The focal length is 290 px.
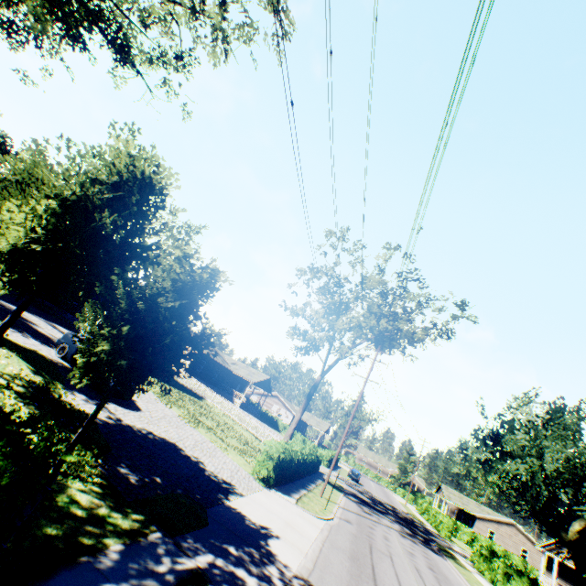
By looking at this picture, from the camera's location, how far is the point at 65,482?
6711 mm

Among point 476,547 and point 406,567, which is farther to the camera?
point 476,547

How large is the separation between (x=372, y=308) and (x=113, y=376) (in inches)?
808

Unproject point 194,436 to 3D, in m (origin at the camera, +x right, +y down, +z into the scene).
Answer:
(-5.44, 7.92, 16.20)

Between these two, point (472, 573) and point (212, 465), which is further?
point (472, 573)

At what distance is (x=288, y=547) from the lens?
984cm

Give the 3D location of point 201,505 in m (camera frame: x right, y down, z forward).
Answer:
(-2.94, 6.87, 9.46)

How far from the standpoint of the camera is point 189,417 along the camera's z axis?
63.7ft

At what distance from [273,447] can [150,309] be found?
39.8ft

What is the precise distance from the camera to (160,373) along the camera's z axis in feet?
26.1

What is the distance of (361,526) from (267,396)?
1733 inches

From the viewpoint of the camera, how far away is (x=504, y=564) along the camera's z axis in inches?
891

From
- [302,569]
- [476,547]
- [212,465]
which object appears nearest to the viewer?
[302,569]

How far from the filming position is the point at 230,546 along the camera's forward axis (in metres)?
7.91

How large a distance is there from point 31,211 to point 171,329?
5116 mm

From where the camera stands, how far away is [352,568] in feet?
36.6

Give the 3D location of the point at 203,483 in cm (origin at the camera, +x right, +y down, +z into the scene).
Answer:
(-339, 725, 1112)

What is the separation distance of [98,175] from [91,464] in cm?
855

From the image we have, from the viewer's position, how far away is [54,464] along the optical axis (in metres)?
4.18

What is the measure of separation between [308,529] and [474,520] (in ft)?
200

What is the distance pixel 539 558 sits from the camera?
4925 centimetres

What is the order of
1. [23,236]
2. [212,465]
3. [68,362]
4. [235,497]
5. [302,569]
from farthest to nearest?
[68,362]
[212,465]
[235,497]
[302,569]
[23,236]

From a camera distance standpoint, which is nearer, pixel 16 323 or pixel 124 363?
pixel 124 363
